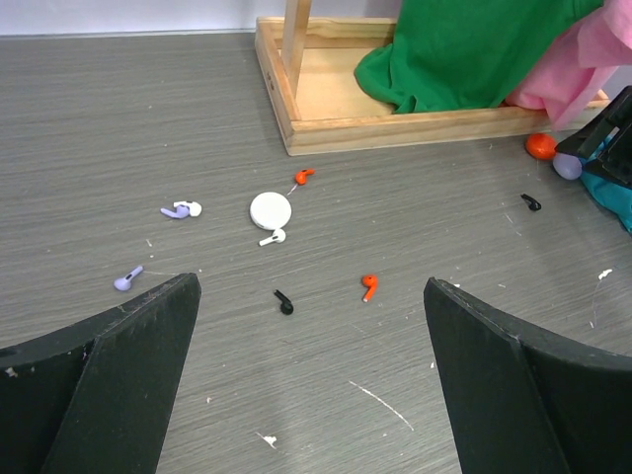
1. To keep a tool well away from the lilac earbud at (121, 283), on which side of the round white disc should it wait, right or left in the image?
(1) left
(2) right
(2)
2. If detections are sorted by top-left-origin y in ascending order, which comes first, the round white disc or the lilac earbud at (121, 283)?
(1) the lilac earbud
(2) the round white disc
(2)
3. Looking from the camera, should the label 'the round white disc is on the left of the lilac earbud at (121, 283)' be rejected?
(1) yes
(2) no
(1)
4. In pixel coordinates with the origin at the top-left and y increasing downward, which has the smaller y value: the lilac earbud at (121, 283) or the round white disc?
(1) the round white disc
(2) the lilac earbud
(1)
